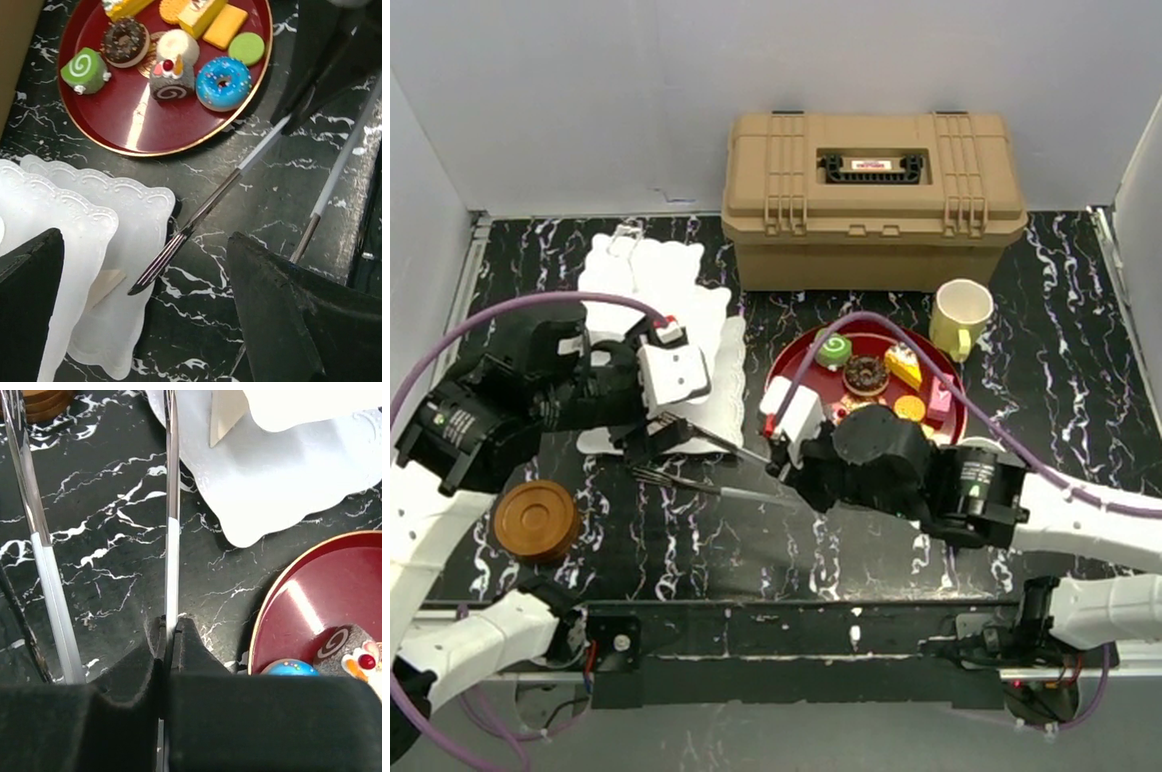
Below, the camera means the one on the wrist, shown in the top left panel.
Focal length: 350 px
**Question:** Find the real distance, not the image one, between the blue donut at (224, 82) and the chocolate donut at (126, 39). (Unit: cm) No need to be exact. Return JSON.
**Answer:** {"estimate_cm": 15}

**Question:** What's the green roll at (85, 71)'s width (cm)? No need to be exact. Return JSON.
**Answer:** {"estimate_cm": 6}

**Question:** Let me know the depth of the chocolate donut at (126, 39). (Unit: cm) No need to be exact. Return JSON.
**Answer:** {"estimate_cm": 48}

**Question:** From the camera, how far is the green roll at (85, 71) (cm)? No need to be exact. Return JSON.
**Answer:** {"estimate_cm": 48}

